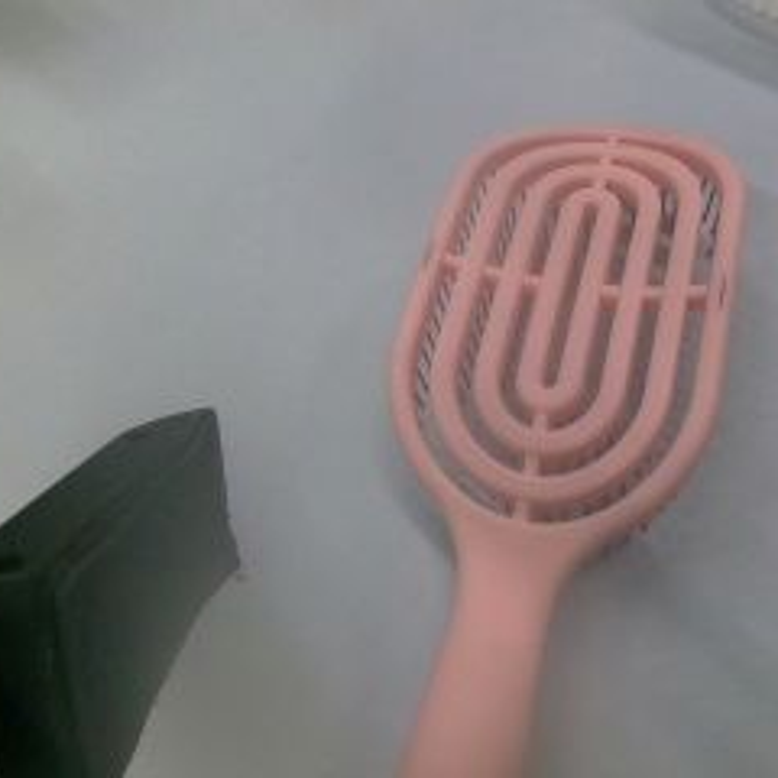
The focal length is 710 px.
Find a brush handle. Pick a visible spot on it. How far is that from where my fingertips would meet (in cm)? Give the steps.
Where the fingertips would meet: pixel (537, 429), depth ≈ 11.2 cm
Brush handle: pixel (471, 737), depth ≈ 12.9 cm
Forward = object depth - fingertip depth = 12.9 - 11.2 = 1.7 cm
Right of the fingertips ≈ -1.1 cm
Down from the fingertips ≈ 5.8 cm
Distance = √(forward² + right² + down²) = √(1.7² + (-1.1)² + 5.8²) = 6.1 cm
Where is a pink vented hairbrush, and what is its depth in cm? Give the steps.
Pixel: (562, 348)
Edges: (401, 436), (687, 476)
Size in pixels = √((687 - 401)² + (476 - 436)²) = 289 px
Real size ≈ 6.1 cm
Depth = focal length × real size / size in pixels = 710 × 6.1 / 289 = 15.0 cm
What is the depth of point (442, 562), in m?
0.17
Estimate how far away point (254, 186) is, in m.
0.25
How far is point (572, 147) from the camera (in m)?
0.19
